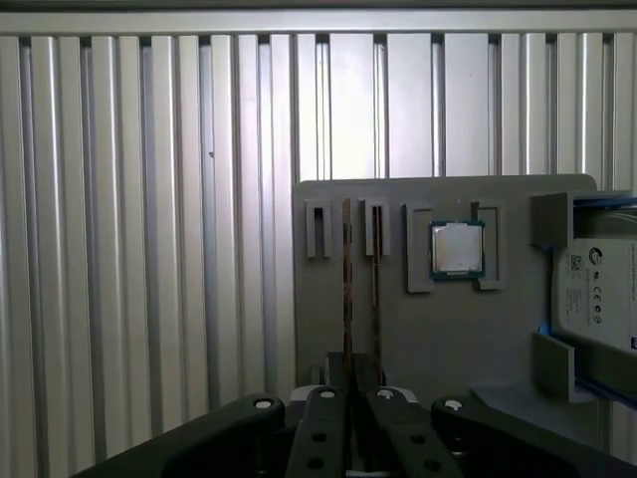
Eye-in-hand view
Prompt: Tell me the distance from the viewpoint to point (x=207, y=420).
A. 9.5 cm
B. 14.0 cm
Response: A

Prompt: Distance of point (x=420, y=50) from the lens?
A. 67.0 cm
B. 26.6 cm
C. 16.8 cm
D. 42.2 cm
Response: B

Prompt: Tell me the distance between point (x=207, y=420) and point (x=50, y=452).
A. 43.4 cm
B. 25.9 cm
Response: B

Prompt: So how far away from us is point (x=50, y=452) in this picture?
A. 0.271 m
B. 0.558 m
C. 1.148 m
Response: A

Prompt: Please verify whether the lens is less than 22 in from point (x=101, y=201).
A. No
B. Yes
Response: B

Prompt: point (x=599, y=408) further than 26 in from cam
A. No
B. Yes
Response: A

